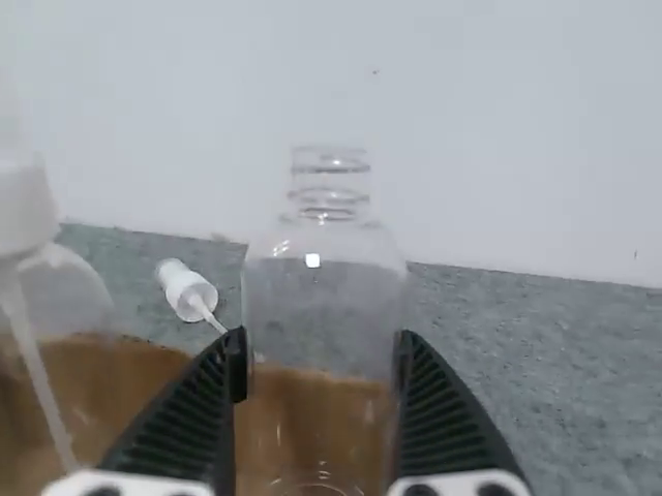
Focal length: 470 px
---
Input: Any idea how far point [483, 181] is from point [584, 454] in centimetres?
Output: Around 19.5 cm
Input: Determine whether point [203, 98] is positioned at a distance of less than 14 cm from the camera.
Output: No
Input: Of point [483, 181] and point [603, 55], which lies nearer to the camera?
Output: Point [603, 55]
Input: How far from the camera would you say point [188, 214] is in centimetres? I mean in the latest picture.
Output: Around 36.5 cm
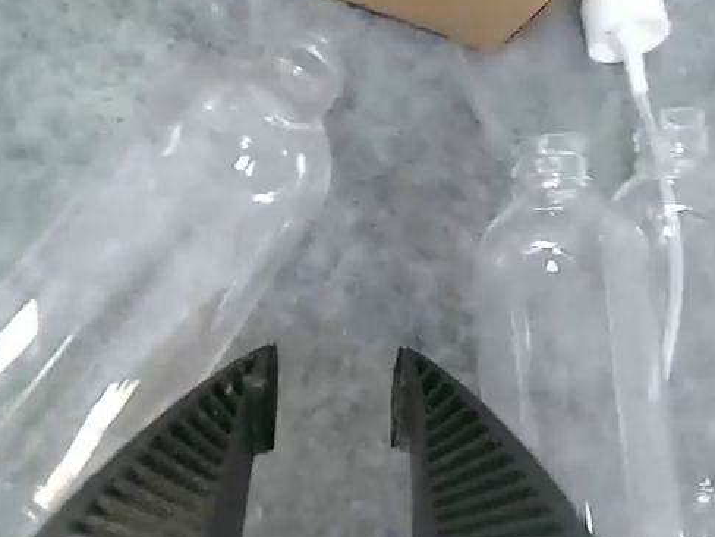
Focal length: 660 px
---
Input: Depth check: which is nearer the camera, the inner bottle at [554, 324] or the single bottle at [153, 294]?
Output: The single bottle
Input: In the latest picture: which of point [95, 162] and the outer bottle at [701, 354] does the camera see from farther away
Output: The outer bottle at [701, 354]
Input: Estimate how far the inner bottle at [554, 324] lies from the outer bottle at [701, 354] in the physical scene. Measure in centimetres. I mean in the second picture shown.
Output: Around 5.1 cm
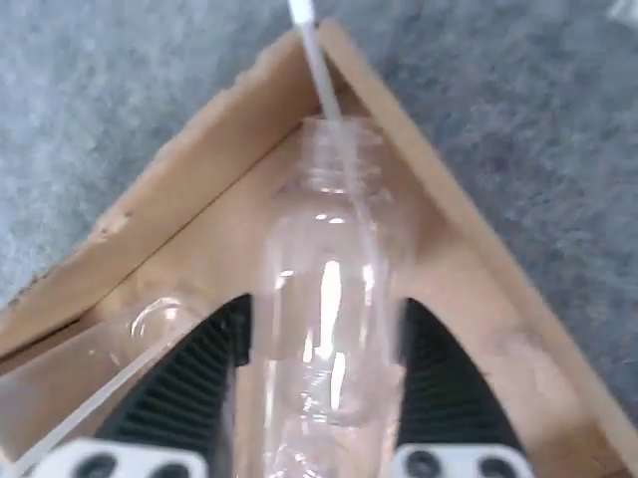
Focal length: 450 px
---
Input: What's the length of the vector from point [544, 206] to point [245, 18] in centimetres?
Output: Around 11.4 cm
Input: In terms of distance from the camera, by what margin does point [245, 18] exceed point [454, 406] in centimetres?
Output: Around 5.9 cm
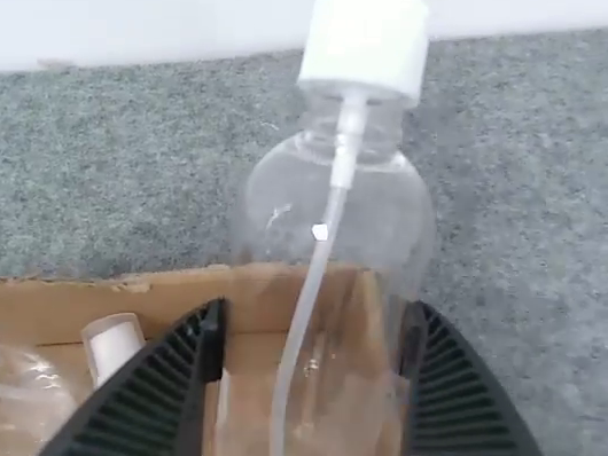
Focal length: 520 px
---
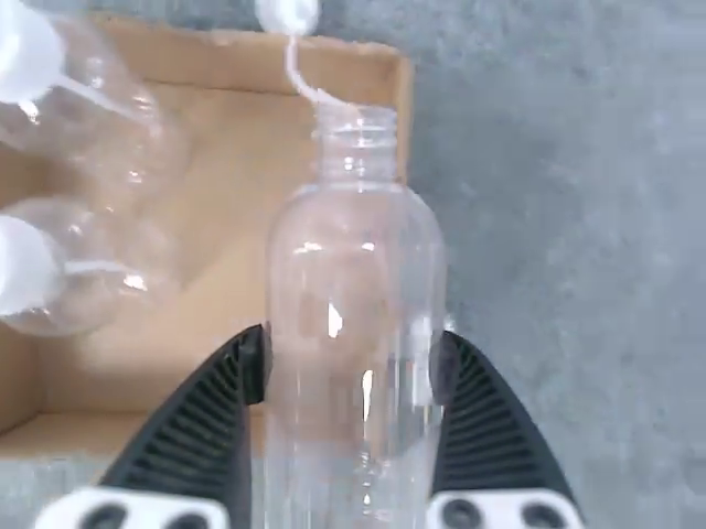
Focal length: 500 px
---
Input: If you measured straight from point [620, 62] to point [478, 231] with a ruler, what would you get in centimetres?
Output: Around 12.9 cm
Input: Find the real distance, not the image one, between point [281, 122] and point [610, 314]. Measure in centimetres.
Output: Around 21.0 cm
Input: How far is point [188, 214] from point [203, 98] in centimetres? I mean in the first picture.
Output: Around 9.5 cm
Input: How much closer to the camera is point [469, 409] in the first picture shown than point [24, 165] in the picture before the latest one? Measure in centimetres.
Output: 20.2 cm
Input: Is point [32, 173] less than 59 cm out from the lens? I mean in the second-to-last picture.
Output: Yes
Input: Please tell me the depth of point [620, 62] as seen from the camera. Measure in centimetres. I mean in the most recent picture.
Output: Around 28.5 cm
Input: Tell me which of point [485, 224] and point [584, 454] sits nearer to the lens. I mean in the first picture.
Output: Point [584, 454]
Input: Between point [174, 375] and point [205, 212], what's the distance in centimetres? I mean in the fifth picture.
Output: Around 8.9 cm
